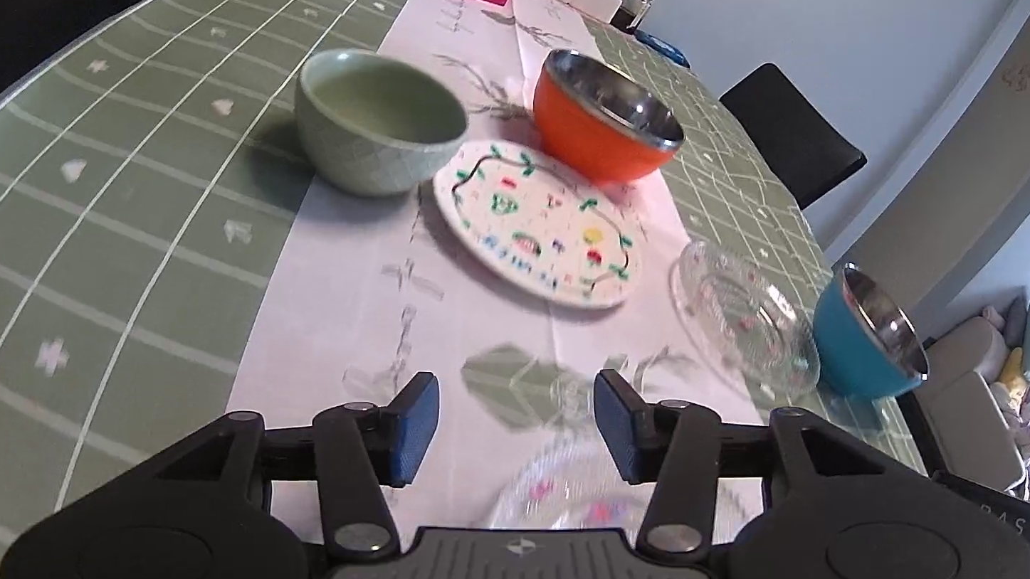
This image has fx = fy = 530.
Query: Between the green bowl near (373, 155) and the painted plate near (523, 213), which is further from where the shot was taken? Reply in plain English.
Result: My answer is the painted plate.
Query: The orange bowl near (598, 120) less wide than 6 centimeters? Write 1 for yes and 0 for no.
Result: 0
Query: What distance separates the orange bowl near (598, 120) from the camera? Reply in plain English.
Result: Roughly 36.3 centimeters.
